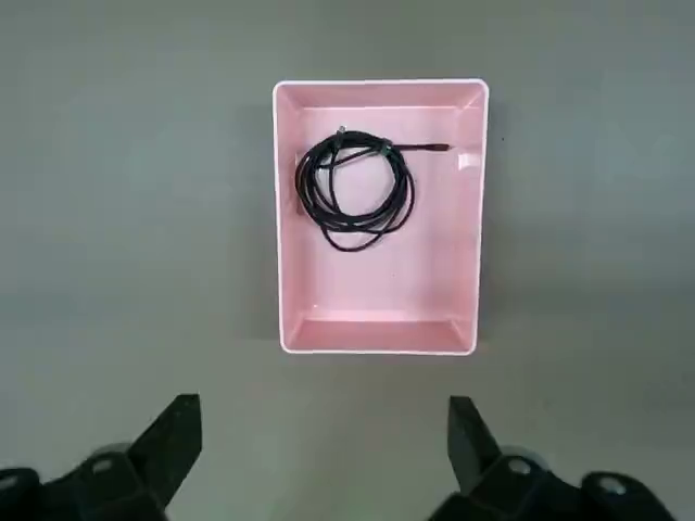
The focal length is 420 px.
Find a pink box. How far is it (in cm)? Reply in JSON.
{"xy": [402, 295], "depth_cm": 61.1}
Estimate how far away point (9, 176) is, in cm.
60.0
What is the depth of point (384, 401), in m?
0.64
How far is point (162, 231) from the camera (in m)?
0.61
